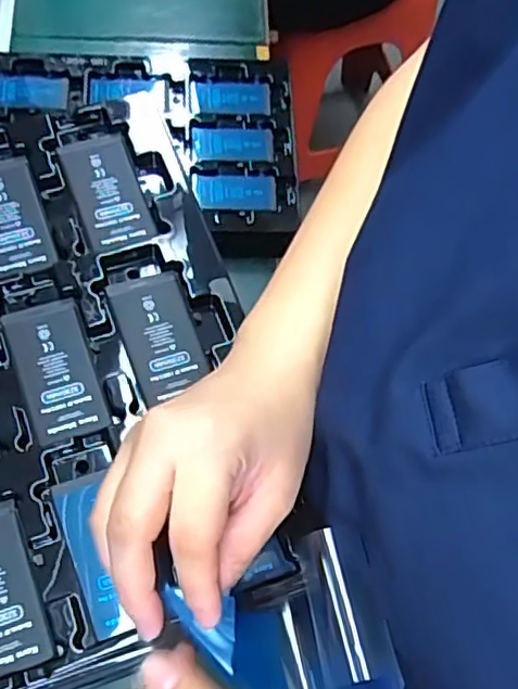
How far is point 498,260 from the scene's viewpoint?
21.6 cm

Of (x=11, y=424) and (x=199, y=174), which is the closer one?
(x=11, y=424)

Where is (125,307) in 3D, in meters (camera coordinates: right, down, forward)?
(-0.080, -0.018, 0.384)

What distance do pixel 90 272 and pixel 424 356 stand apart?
230 millimetres

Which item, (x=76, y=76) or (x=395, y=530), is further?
(x=76, y=76)

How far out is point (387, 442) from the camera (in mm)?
232

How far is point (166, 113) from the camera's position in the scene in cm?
71.4

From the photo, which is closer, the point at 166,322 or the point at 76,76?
the point at 166,322

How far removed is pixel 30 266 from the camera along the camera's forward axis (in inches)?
15.33

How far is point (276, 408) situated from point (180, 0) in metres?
0.723

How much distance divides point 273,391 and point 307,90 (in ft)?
3.799

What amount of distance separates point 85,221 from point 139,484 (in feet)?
0.721

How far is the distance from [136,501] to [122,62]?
0.631 meters

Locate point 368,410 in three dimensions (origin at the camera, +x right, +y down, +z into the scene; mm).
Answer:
(40, 27, 241)

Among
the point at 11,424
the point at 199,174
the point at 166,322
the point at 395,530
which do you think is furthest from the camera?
the point at 199,174

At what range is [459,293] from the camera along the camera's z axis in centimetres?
22.1

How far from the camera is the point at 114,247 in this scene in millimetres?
401

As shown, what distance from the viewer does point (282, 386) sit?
0.903 ft

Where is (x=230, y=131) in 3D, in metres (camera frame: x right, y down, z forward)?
(-0.033, -0.211, 0.720)

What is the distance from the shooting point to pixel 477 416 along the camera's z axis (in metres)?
0.212

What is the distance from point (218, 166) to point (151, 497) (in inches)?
20.32

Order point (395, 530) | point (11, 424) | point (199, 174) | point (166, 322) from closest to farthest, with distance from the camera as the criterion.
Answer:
point (395, 530) → point (11, 424) → point (166, 322) → point (199, 174)

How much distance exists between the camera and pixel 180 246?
0.400m
